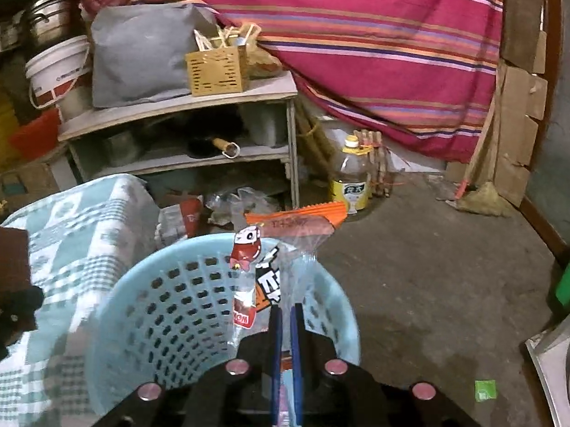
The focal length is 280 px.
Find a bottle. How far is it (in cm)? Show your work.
Location: (351, 167)
Endpoints: (330, 174), (370, 174)
Size in pixels = 370 - 330 = 40 px
Real size ~ 15.6 cm
Distance = focal length * real size / size in pixels = 280 * 15.6 / 40 = 109.2 cm
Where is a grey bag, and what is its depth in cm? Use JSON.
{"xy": [141, 42], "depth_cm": 61.9}
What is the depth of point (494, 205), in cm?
111.7
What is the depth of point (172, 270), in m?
0.315
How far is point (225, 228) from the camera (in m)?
1.114
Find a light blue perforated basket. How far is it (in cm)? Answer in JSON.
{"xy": [164, 322], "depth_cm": 32.3}
